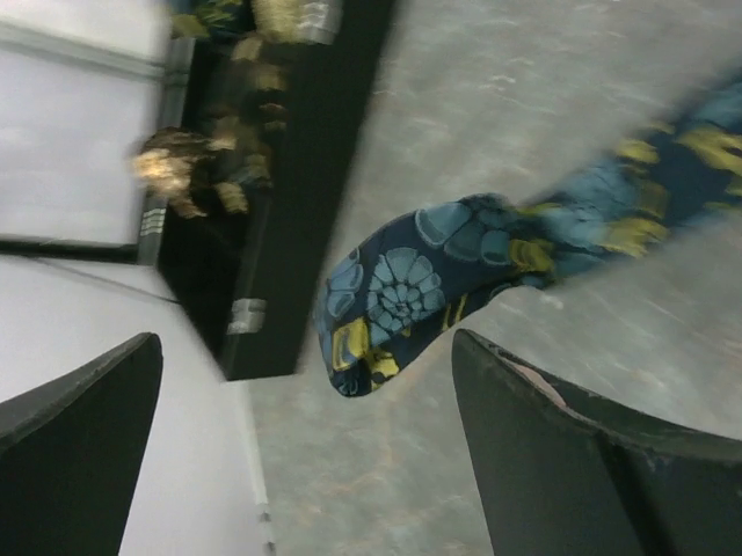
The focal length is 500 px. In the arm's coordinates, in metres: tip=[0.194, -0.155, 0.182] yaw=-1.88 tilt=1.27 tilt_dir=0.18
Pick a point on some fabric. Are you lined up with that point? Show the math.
Fabric: at (704, 167)
Going straight down, the gripper lands at: (592, 338)
Offset right in the picture: about 0.054 m
Offset up in the picture: about 0.069 m
Picture right, in the arm's axes = (cos(yaw), sin(yaw)) = (cos(-1.88), sin(-1.88)) = (-0.304, -0.953)
Picture up, in the arm's axes = (-sin(yaw), cos(yaw)) = (0.953, -0.304)
Move = offset right * picture right + offset up * picture up = 0.054 * (-0.304, -0.953) + 0.069 * (0.953, -0.304) = (0.049, -0.072) m
Goal = tip + move = (0.194, -0.155) + (0.049, -0.072) = (0.243, -0.227) m
Distance to move = sqrt(0.049^2 + (-0.072)^2) = 0.087 m
Lined up (within 0.02 m)? 0.087 >= 0.02, so no
